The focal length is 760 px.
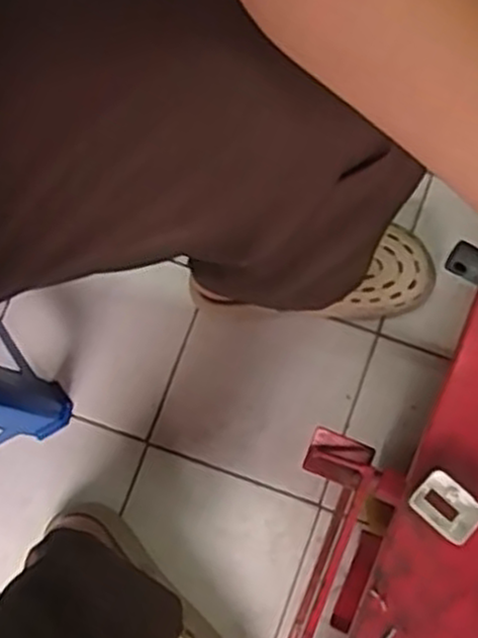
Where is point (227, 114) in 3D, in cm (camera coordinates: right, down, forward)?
(-0.5, -9.3, 35.8)

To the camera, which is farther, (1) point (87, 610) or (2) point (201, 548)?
(2) point (201, 548)

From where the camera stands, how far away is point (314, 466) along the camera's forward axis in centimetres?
71.1

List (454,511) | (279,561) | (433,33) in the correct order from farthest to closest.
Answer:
(279,561), (454,511), (433,33)

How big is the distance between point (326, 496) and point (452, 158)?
0.554 metres

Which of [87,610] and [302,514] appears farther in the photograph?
[302,514]

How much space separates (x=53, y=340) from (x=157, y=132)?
1.688ft

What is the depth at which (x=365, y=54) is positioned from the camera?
0.995 feet

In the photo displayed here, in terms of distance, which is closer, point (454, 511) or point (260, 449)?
point (454, 511)

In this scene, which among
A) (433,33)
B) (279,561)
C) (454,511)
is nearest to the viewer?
(433,33)

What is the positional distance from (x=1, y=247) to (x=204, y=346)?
0.443 meters

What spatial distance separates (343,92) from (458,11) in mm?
59

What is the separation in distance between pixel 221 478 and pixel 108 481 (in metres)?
0.120

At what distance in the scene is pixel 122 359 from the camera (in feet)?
2.792

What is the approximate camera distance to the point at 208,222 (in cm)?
42.8

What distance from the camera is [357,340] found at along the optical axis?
847 millimetres

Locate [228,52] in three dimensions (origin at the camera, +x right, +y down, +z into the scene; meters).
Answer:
(-0.004, -0.117, 0.346)

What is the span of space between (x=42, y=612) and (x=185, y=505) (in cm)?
22.5

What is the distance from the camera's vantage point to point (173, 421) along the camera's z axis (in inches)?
32.81

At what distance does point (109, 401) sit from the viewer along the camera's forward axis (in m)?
0.842

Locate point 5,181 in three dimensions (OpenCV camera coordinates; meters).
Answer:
(-0.120, -0.070, 0.407)

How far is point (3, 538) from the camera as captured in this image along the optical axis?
31.14 inches

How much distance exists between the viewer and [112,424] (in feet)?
2.740
